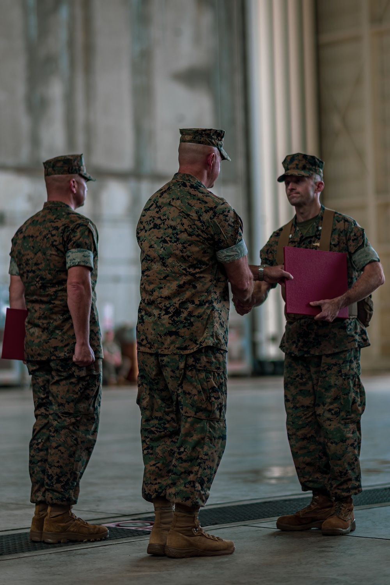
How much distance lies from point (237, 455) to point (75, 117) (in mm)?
31762

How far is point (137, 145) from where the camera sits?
4721 centimetres

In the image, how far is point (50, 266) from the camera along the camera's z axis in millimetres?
8156

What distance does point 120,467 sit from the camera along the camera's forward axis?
42.5ft

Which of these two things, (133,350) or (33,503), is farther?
(133,350)

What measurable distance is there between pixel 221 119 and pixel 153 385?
4402cm

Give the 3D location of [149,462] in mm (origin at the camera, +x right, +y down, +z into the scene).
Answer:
(-210, 793, 7159)

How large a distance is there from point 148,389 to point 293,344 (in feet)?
4.74

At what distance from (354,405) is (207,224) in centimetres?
162

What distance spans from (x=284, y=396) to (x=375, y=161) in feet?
158

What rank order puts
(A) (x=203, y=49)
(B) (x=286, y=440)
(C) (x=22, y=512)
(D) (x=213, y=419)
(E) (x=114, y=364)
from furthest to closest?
(A) (x=203, y=49) → (E) (x=114, y=364) → (B) (x=286, y=440) → (C) (x=22, y=512) → (D) (x=213, y=419)

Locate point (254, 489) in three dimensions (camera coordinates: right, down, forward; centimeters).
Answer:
(42, 138, 1077)

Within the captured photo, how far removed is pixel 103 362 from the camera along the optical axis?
40434 millimetres

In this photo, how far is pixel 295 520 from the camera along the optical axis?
8108 millimetres

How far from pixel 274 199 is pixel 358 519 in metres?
45.7

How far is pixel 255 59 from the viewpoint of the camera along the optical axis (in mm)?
53586

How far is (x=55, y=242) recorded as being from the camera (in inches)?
320

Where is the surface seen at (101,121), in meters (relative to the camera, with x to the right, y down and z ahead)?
(-2.79, -5.11, 46.05)

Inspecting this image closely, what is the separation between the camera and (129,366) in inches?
1655

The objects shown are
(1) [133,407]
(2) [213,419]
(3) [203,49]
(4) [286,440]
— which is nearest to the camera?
(2) [213,419]

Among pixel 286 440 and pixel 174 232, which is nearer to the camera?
pixel 174 232

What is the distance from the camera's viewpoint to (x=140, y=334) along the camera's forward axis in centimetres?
734

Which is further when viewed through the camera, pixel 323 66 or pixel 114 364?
pixel 323 66
